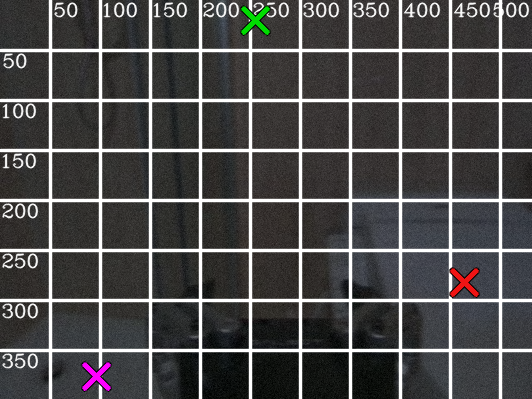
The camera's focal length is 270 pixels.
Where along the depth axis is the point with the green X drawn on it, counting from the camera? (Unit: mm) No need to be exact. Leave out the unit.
909

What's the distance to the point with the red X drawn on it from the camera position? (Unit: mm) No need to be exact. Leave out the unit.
518

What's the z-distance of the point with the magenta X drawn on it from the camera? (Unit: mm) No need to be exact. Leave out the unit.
968

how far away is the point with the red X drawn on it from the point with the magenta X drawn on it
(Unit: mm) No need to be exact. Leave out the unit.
1154

